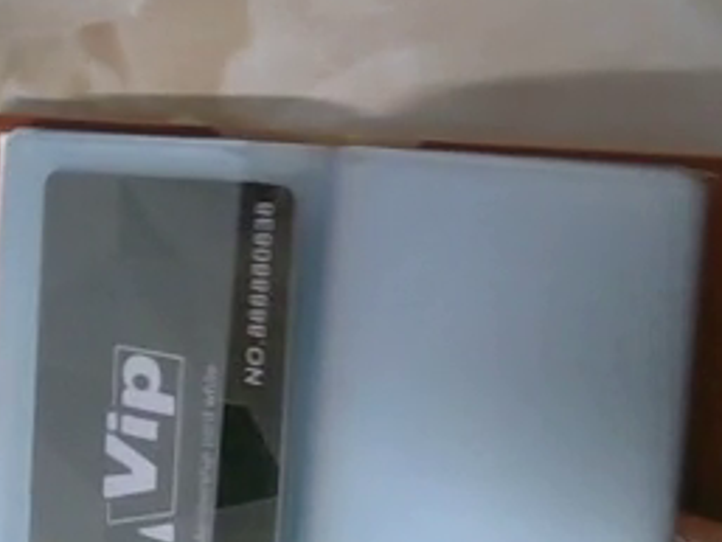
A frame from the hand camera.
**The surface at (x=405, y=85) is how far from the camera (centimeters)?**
It's 16.6 cm away.

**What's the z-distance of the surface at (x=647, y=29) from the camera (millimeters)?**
Maybe 146 mm.

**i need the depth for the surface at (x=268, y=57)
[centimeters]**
I'd say 18.0 cm.

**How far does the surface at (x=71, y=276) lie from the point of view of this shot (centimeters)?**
Roughly 18.6 cm from the viewpoint.

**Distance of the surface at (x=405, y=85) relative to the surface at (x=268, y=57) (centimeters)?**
About 2.7 cm, straight-line.

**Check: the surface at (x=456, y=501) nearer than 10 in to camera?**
Yes

